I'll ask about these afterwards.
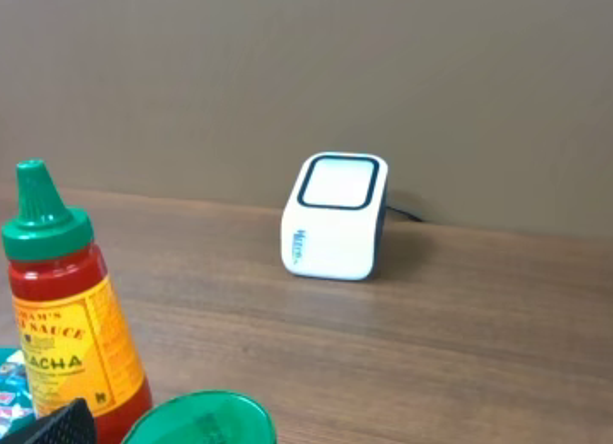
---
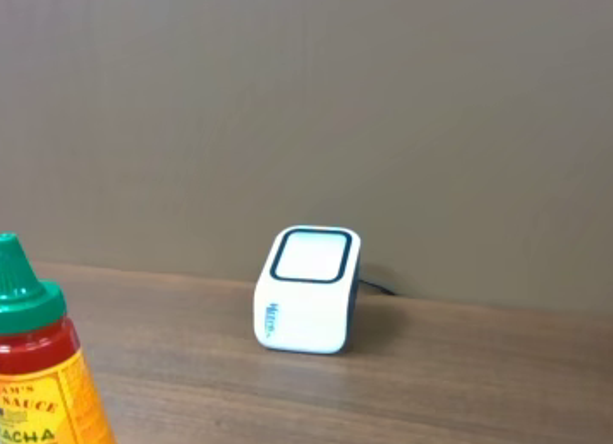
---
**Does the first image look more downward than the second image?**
yes

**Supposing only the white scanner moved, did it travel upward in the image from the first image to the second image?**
no

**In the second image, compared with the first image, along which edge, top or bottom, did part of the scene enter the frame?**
top

